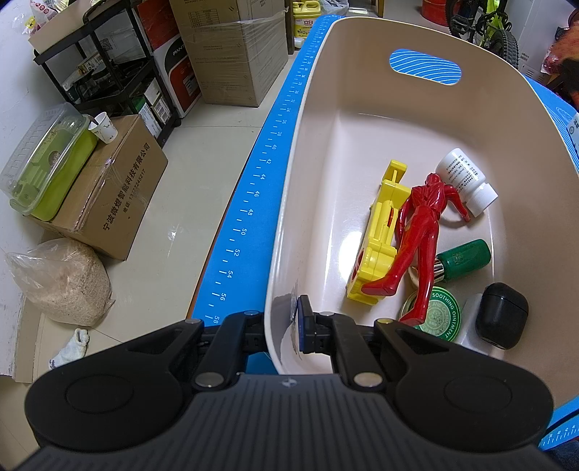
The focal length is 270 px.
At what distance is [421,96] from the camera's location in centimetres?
23.9

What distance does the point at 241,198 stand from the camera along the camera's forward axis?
0.804 feet

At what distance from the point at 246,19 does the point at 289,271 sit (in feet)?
2.748

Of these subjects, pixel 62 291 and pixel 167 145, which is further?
pixel 167 145

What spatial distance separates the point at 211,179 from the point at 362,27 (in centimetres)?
69.5

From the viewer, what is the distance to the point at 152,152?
744mm

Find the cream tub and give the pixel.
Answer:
(325,120)

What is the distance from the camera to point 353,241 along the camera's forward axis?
21.6 centimetres

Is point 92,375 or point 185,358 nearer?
point 92,375

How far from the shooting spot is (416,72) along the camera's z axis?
320mm

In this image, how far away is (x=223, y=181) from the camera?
2.633 ft

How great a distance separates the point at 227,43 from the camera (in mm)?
680

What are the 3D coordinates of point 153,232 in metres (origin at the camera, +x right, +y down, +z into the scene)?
(-0.418, -0.011, 0.744)

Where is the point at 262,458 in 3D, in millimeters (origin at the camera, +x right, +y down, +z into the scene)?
(-5, 39, 35)

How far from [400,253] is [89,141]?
31.98 inches

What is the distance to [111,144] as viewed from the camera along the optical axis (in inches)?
23.82

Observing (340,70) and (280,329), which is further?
(340,70)

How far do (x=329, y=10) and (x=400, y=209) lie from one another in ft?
5.170
